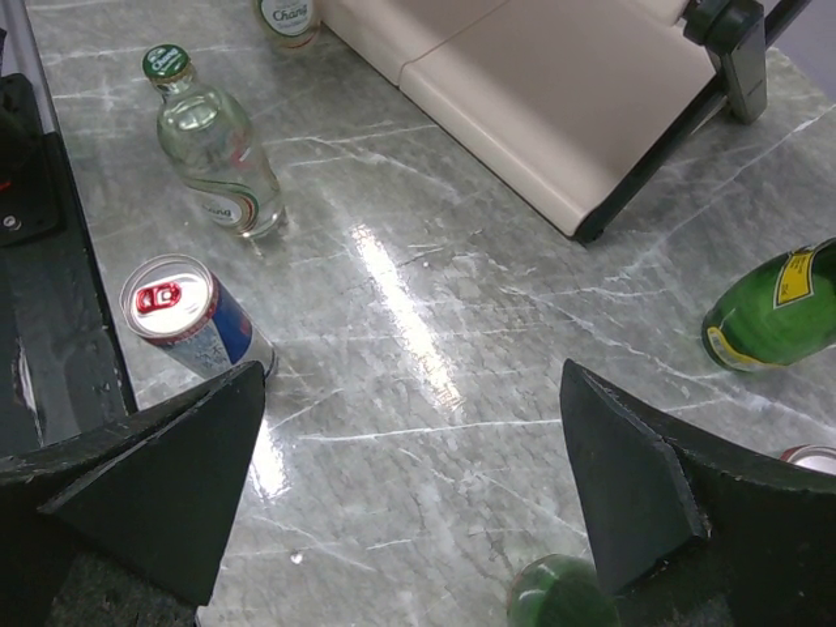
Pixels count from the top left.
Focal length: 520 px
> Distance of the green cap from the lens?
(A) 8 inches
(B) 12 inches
(B)
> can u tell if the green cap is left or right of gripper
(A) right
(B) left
(B)
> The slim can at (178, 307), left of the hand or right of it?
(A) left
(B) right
(A)
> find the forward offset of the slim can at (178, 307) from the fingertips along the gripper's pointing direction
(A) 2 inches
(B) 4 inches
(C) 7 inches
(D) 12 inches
(B)
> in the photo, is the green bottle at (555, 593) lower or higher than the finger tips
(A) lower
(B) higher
(A)
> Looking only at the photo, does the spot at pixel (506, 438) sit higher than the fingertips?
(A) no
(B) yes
(A)
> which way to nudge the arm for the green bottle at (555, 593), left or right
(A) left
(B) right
(B)
